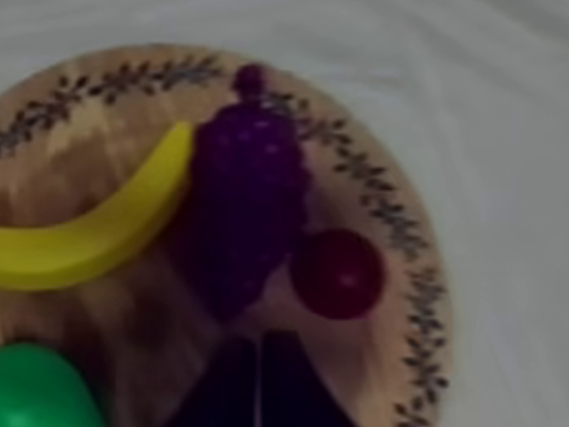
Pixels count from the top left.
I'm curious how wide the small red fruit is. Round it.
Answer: 2 in
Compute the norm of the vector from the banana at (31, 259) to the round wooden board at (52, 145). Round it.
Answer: 3 in
